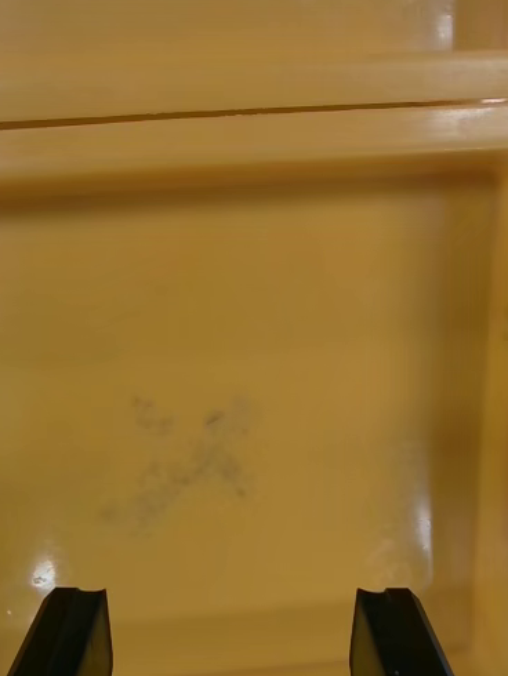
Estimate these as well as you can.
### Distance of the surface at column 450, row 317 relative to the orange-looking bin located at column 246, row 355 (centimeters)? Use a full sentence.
The real-world distance between the orange-looking bin located at column 246, row 355 and the surface at column 450, row 317 is approximately 10.0 centimeters.

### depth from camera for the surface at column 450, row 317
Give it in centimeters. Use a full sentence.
The surface at column 450, row 317 has a depth from the camera of 26.6 centimeters.

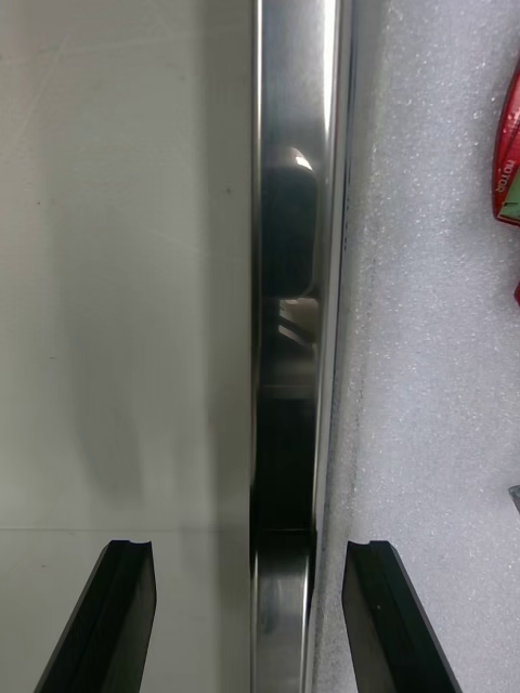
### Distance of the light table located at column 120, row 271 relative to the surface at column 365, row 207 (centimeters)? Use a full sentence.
The real-world distance between the surface at column 365, row 207 and the light table located at column 120, row 271 is approximately 5.4 centimeters.

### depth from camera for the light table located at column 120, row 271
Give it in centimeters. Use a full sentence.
The light table located at column 120, row 271 has a depth from the camera of 9.3 centimeters.

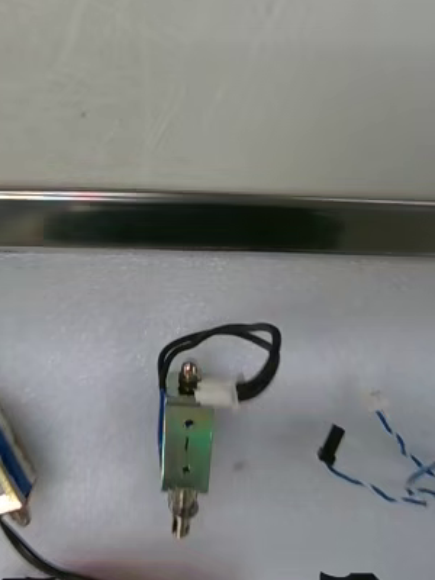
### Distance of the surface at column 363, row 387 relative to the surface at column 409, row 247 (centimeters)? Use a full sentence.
The real-world distance between the surface at column 409, row 247 and the surface at column 363, row 387 is approximately 5.3 centimeters.

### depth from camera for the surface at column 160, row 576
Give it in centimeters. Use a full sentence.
The surface at column 160, row 576 has a depth from the camera of 18.4 centimeters.

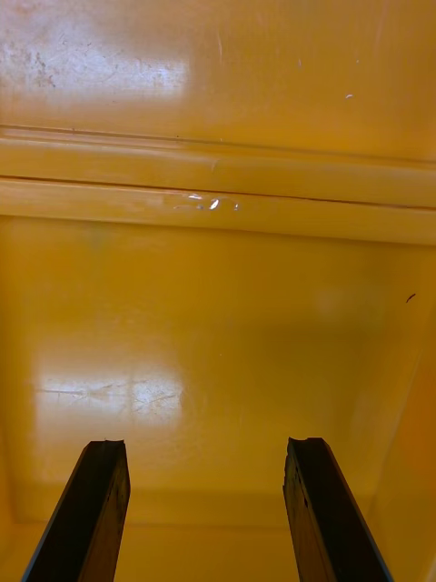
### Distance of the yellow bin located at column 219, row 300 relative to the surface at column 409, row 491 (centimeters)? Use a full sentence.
The real-world distance between the surface at column 409, row 491 and the yellow bin located at column 219, row 300 is approximately 20.2 centimeters.

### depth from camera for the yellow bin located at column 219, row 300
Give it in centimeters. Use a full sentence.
The yellow bin located at column 219, row 300 has a depth from the camera of 23.1 centimeters.

